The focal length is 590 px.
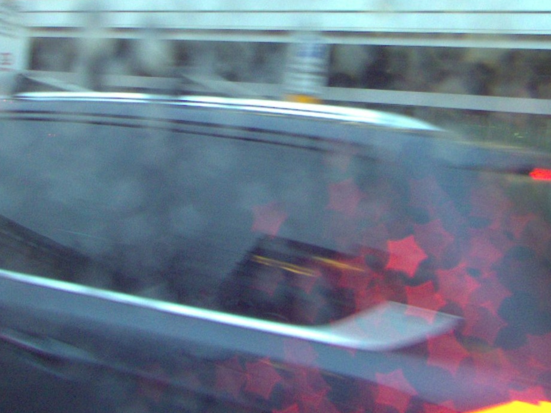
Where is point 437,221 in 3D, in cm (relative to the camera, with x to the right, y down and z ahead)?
(35, 3, 135)

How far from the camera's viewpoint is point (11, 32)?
13459 millimetres

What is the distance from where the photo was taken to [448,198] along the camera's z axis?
1321mm

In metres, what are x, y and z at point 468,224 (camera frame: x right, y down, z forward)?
(0.42, 0.04, 1.37)

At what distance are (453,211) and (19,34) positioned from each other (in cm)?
1450

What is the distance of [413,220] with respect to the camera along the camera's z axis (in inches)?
56.5

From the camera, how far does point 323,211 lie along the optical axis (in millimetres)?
1439

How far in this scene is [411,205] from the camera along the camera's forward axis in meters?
1.47

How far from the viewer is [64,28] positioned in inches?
551

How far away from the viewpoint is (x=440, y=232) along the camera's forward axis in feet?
4.52

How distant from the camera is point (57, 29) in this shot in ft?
45.3

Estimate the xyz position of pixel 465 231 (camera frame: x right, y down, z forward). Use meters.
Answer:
(0.40, 0.05, 1.33)

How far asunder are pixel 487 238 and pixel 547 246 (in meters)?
0.14

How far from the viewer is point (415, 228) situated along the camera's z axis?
4.46ft
